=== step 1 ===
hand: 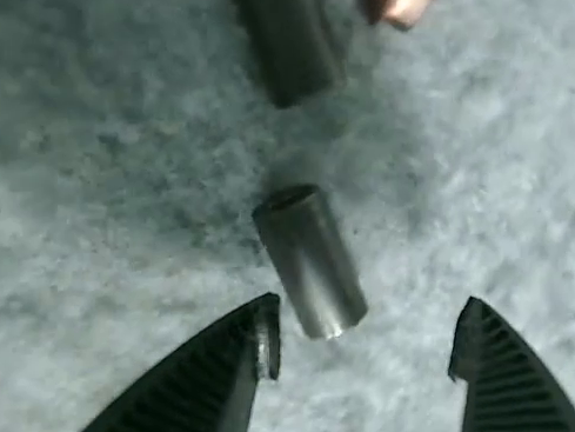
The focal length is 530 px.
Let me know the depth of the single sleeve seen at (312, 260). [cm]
About 12.6 cm.
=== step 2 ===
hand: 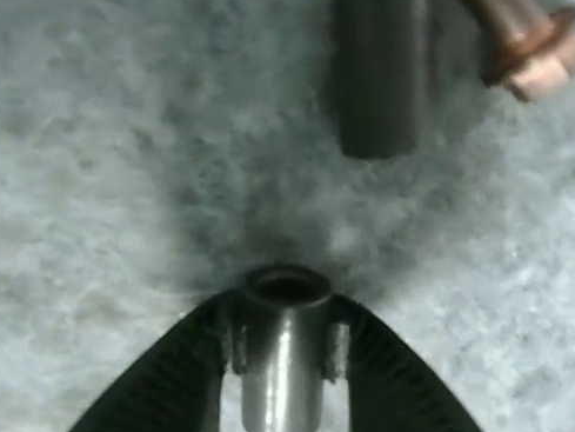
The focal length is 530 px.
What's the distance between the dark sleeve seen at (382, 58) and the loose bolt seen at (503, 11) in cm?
About 2.8 cm.
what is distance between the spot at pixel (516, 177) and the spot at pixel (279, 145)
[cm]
About 6.2 cm.
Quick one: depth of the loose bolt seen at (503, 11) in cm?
About 11.2 cm.
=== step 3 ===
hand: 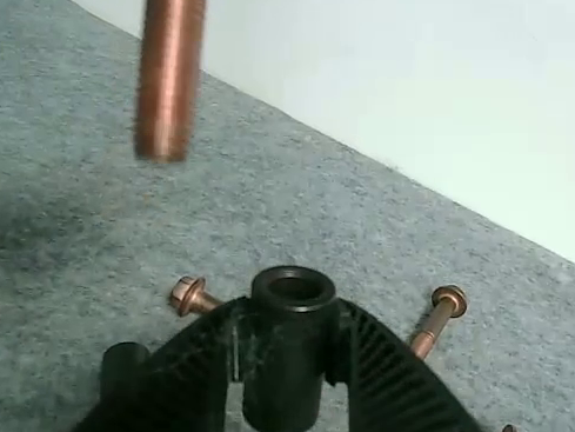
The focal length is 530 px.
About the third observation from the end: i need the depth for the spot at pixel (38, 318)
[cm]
About 12.9 cm.
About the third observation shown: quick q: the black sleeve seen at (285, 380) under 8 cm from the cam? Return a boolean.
False
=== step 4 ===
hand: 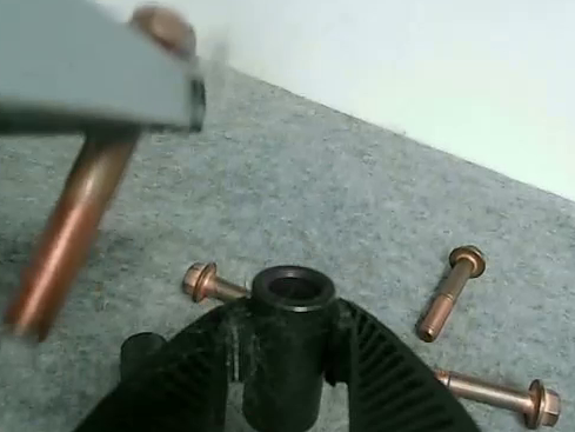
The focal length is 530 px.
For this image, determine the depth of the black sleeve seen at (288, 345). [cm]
About 12.0 cm.
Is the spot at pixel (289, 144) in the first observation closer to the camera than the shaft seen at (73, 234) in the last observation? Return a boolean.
False
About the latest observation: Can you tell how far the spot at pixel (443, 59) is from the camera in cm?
About 42.1 cm.
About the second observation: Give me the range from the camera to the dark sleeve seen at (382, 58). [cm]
About 11.1 cm.
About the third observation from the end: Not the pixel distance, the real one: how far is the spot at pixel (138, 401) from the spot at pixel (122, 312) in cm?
About 5.2 cm.
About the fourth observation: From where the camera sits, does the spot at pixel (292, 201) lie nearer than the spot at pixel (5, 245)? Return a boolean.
False
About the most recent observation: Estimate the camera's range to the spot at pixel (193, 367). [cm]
About 9.9 cm.
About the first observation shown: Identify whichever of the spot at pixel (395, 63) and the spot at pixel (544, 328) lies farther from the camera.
The spot at pixel (544, 328).
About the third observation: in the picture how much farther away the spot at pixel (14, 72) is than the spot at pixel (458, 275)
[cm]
About 5.8 cm.
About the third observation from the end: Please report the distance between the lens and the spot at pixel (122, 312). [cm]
About 14.0 cm.
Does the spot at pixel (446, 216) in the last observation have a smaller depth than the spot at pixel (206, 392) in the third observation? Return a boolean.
False
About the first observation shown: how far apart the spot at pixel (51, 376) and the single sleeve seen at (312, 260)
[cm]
About 6.9 cm.
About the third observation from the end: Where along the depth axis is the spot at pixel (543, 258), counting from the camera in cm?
About 14.3 cm.
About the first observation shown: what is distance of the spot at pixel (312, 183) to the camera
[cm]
About 13.7 cm.
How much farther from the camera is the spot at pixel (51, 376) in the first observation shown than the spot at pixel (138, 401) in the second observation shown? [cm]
4.0 cm.
